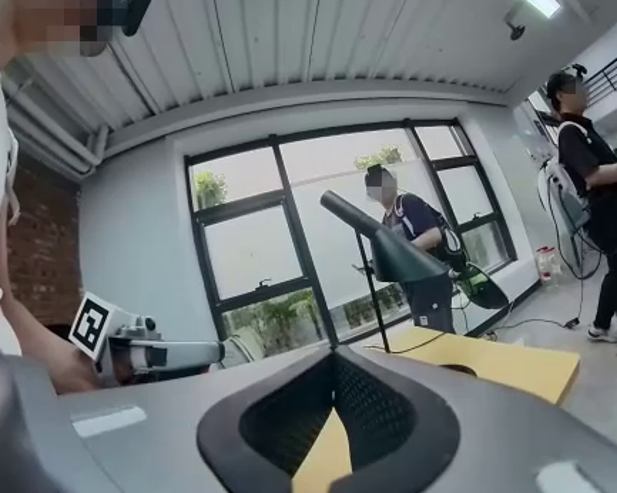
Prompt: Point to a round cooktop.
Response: I can't answer that: there isn't a round cooktop in the photo.

Prompt: Where in the image do you see the table, and how far from the camera (in meters)?
Response: (502, 366), 0.3 metres

